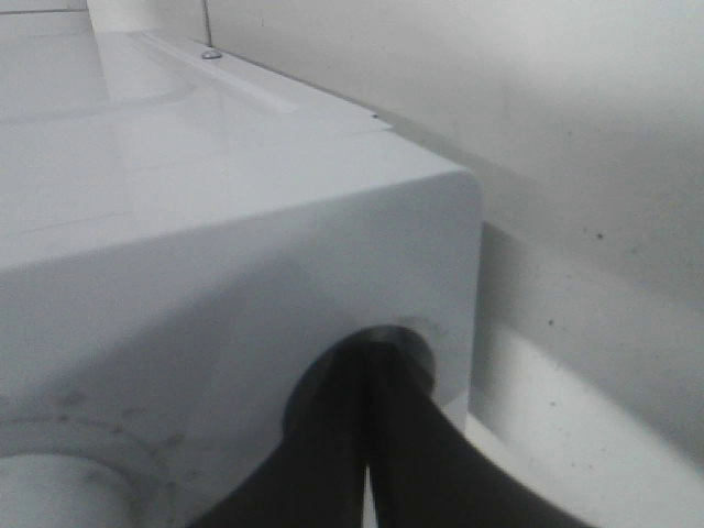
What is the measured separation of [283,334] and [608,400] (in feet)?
0.22

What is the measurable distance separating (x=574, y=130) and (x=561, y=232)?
0.82 inches

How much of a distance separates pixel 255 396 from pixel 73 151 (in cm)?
6.2

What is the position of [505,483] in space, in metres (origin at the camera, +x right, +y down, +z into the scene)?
(0.019, 0.030, 0.071)

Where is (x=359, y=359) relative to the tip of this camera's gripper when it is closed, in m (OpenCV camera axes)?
(0.001, -0.010, -0.017)

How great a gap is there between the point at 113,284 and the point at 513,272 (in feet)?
0.28

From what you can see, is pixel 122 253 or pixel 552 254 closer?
pixel 122 253

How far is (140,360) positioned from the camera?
0.08m

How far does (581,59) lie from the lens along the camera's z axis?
0.340 ft

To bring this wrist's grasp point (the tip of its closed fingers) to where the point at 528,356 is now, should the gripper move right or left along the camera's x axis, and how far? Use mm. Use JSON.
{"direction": "right", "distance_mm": 41}

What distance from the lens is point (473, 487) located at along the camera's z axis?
0.225ft

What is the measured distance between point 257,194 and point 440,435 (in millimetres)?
48

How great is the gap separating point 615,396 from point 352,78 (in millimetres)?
124

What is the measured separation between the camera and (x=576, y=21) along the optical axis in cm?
10.4

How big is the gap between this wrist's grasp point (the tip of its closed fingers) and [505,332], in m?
0.04

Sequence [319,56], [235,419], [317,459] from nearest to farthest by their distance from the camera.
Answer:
[317,459] < [235,419] < [319,56]

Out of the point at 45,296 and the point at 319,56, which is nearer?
the point at 45,296

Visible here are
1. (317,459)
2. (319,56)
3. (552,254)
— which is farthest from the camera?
(319,56)

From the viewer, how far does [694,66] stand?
8.6 cm

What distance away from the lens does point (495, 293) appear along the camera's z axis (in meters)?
0.14

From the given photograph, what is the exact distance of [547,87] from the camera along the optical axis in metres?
0.11

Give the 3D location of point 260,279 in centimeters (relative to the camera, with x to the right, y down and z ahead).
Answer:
(-1.5, 0.6, 8.8)

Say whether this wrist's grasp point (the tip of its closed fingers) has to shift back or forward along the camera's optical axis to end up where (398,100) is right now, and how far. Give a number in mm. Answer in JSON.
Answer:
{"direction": "forward", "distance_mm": 40}

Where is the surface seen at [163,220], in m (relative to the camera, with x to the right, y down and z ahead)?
(-0.028, -0.004, 0.083)

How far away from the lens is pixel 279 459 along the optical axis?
0.237 feet

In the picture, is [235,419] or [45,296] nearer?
[45,296]

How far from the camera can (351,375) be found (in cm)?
10.1
